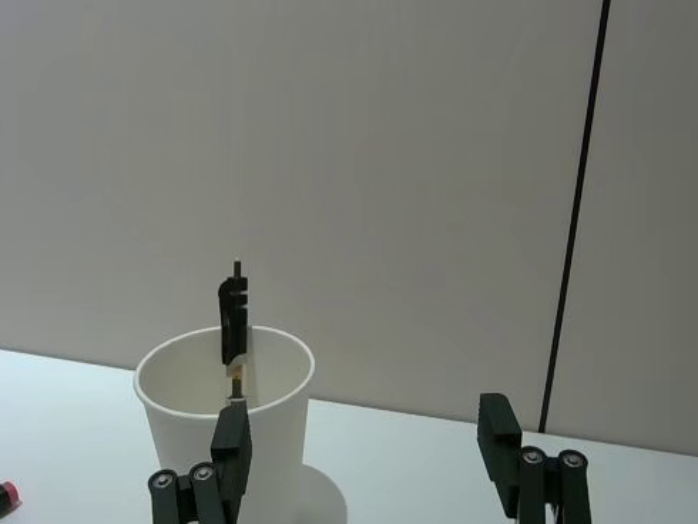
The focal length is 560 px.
[INFO] depth to the point at x=522, y=222 (cm): 35.5
[INFO] the point at x=56, y=79 depth value (cm): 40.5
[INFO] depth gap the point at x=13, y=192 vs the point at x=589, y=37 (cm): 14.8
[INFO] line length the point at x=2, y=269 to the point at x=522, y=222 (cm): 43.4
[INFO] the point at x=204, y=126 observed depth (cm): 38.8
[INFO] camera depth of the point at x=268, y=301 (cm): 42.9
